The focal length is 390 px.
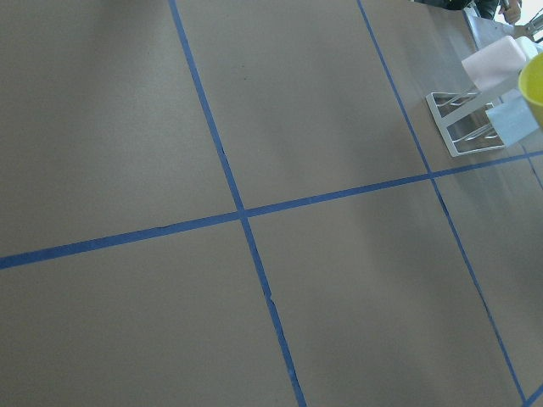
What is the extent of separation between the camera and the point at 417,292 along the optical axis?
580mm

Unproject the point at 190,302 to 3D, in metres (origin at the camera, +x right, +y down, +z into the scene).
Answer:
(-0.083, 0.098, 0.402)

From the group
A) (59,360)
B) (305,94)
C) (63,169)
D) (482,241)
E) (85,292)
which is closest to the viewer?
(59,360)

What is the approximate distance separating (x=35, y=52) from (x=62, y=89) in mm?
47

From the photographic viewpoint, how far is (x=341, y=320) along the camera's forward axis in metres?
0.49

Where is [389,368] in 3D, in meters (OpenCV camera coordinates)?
(0.151, 0.209, 0.506)

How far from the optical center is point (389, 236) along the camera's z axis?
1.931 feet

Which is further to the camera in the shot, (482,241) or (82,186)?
(482,241)

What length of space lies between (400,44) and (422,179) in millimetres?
302

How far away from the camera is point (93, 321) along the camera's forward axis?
352mm

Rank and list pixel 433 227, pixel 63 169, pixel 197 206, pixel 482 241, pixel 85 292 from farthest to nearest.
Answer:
pixel 482 241, pixel 433 227, pixel 197 206, pixel 63 169, pixel 85 292

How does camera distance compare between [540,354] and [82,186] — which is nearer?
[82,186]

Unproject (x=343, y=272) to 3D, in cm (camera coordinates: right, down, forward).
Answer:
(9.4, 8.8, 52.0)

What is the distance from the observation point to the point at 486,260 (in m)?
0.70

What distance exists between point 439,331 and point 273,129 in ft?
1.24

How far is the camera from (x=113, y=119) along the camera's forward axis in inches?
16.77

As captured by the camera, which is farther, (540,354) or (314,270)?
(540,354)

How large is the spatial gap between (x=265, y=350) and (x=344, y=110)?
391 millimetres

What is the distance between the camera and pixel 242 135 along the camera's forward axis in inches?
20.03

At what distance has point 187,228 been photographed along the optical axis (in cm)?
42.8

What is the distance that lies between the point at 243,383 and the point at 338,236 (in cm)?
22.7

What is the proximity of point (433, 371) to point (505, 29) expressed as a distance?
1046 millimetres

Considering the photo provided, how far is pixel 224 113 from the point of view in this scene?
506 mm
